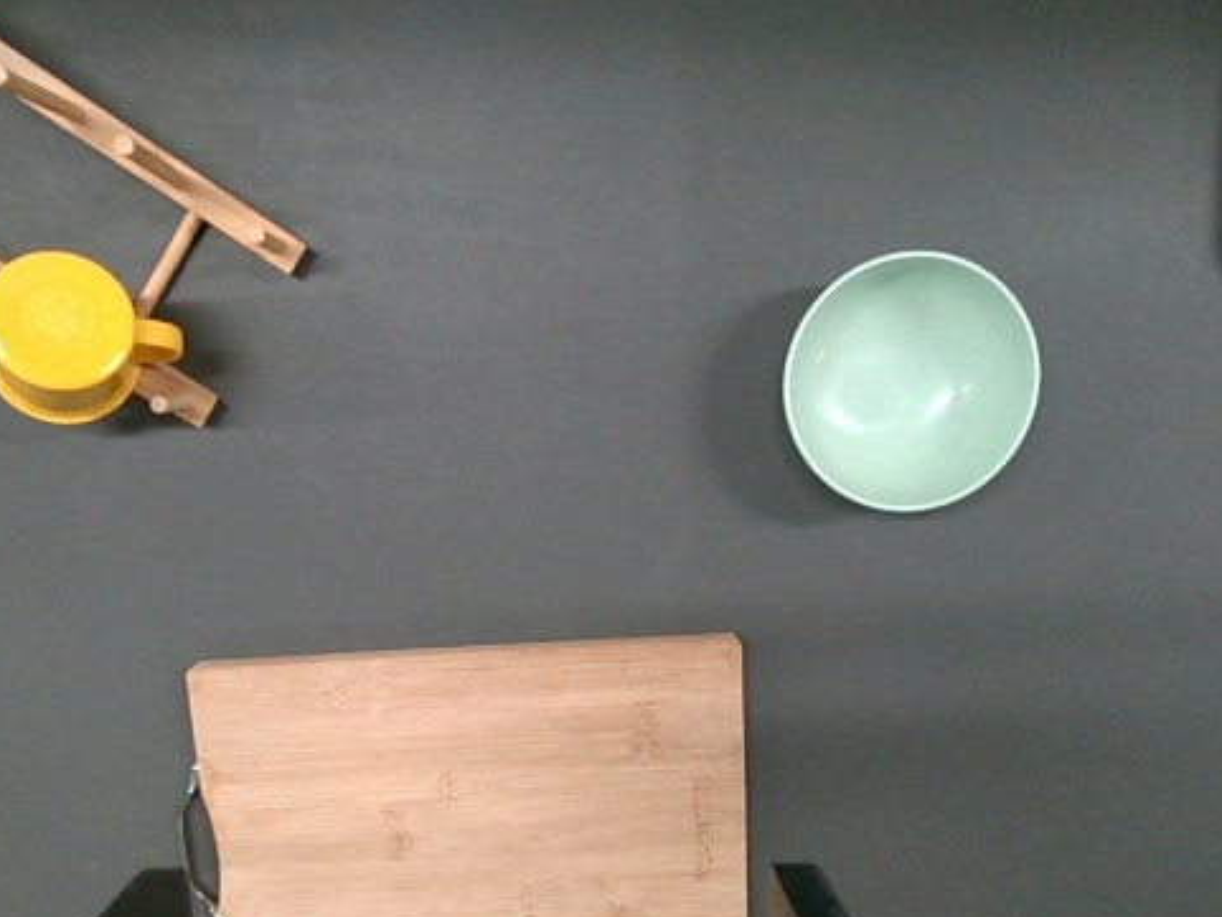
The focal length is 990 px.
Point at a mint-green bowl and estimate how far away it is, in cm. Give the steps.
Pixel: (913, 361)
Endpoints: (910, 252), (910, 511)
Apparent size = 511 − 252 = 259 px
Actual size ≈ 13.7 cm
Distance from the camera = focal length × actual size / apparent size = 990 × 13.7 / 259 = 52.4 cm
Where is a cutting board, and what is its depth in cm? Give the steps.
Pixel: (463, 831)
Endpoints: (217, 844), (742, 817)
Apparent size = √((742 − 217)² + (844 − 817)²) = 526 px
Actual size ≈ 32.4 cm
Distance from the camera = focal length × actual size / apparent size = 990 × 32.4 / 526 = 61.0 cm
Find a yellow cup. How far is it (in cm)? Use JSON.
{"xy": [67, 344], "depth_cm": 46.0}
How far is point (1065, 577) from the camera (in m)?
0.587
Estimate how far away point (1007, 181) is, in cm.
54.7
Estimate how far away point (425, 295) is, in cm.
56.0
